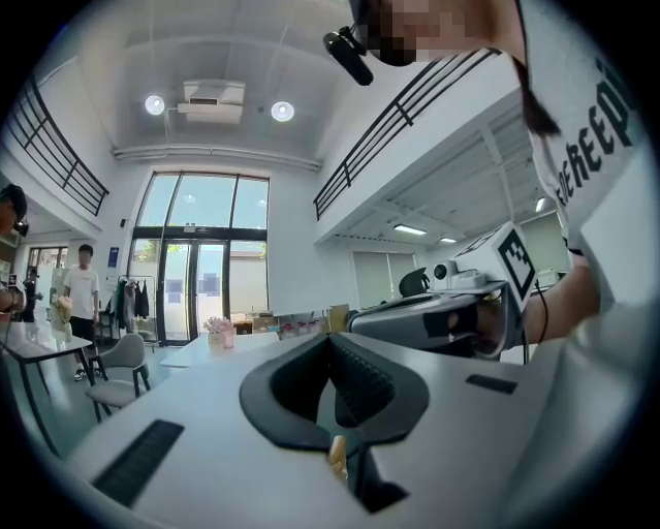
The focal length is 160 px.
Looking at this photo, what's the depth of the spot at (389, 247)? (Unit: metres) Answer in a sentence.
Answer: Its depth is about 5.76 meters.
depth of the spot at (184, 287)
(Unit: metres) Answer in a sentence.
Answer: It's 2.83 meters away.
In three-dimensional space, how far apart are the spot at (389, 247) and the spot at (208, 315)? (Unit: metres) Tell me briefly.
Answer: ~6.14 meters
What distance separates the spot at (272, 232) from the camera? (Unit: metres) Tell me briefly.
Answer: Approximately 3.77 meters.
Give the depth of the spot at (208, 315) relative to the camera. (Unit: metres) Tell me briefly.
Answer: 3.00 meters from the camera.
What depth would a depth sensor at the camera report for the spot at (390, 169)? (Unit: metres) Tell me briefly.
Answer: Approximately 1.87 meters.
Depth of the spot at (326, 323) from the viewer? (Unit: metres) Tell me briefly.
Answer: 3.51 meters, roughly.
